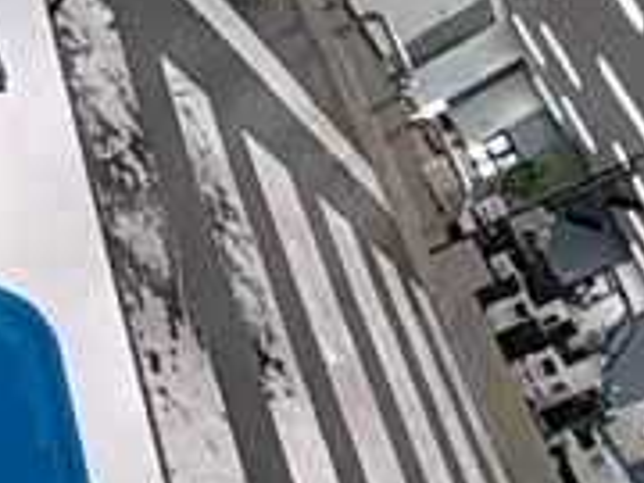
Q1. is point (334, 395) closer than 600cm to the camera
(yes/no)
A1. Yes.

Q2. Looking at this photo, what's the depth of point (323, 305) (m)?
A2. 3.766m.

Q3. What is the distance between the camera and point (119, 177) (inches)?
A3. 96.2in.

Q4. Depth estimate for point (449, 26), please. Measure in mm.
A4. 7270mm.

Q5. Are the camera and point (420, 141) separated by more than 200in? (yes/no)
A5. Yes.

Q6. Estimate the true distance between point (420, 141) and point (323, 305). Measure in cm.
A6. 409.6cm.

